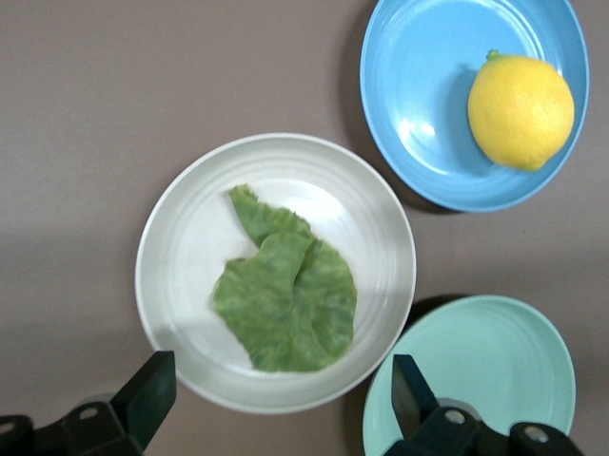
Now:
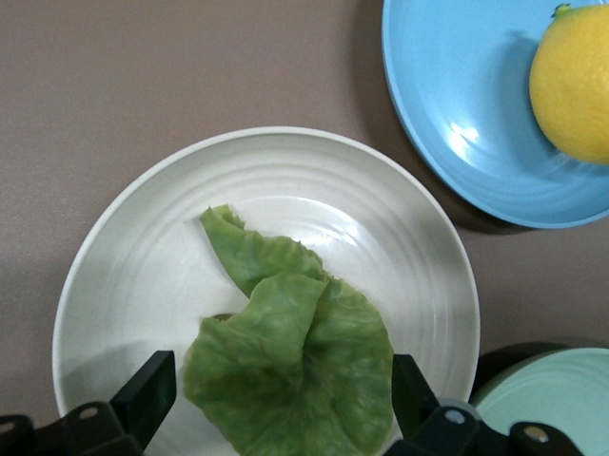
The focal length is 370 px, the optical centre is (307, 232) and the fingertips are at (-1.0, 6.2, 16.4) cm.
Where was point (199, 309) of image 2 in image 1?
[225, 254]
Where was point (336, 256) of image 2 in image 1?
[320, 223]
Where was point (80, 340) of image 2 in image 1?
[149, 270]
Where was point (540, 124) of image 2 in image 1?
[474, 136]
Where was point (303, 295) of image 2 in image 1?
[296, 247]
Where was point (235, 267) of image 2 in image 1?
[251, 227]
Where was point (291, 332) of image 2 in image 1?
[286, 271]
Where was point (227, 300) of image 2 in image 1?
[245, 249]
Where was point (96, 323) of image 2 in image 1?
[158, 260]
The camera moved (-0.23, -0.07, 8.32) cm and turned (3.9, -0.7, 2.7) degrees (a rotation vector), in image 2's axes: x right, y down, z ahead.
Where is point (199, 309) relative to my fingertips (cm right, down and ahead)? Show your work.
Same point in image 1: (225, 254)
Lens distortion: small
With the camera's turn undone = (225, 254) rotated by (-3.9, 0.7, -2.7) degrees = (231, 283)
Shift in x = 231 - 199 = 32 px
Pixels from centre = 231 - 307 = -76 px
Depth = (focal length * move right - pixels from centre * move ahead) / shift = (370 * (-0.23) - (-76) * 8.32) / 32 = (-85.1 - (-632.32)) / 32 = 547.22 / 32 = 17.1 cm
Right of the camera = (x - centre x) * depth / focal length = (199 - 307) * 17.1 / 370 = -5.0 cm
Down from the camera = (y - centre y) * depth / focal length = (309 - 232) * 17.1 / 370 = 3.6 cm
Offset = (right, down, depth) - fingertips = (-5.0, 3.6, 17.1) - (-1.0, 6.2, 16.4) = (-4.0, -2.6, 0.7) cm
Between the fingers? no
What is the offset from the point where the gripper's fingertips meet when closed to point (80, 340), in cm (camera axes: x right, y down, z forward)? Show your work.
Same point in image 1: (149, 270)
Lens distortion: small
With the camera's turn undone = (149, 270) rotated by (-3.9, 0.7, -2.7) degrees = (155, 303)
Shift in x = 155 - 80 = 75 px
Pixels from centre = 155 - 307 = -152 px
Depth = (focal length * move right - pixels from centre * move ahead) / shift = (370 * (-0.23) - (-152) * 8.32) / 75 = (-85.1 - (-1264.64)) / 75 = 1179.54 / 75 = 15.7 cm
Right of the camera = (x - centre x) * depth / focal length = (80 - 307) * 15.7 / 370 = -9.6 cm
Down from the camera = (y - centre y) * depth / focal length = (340 - 232) * 15.7 / 370 = 4.6 cm
Offset = (right, down, depth) - fingertips = (-9.6, 4.6, 15.7) - (-1.0, 6.2, 16.4) = (-8.6, -1.6, -0.7) cm
Between the fingers? no
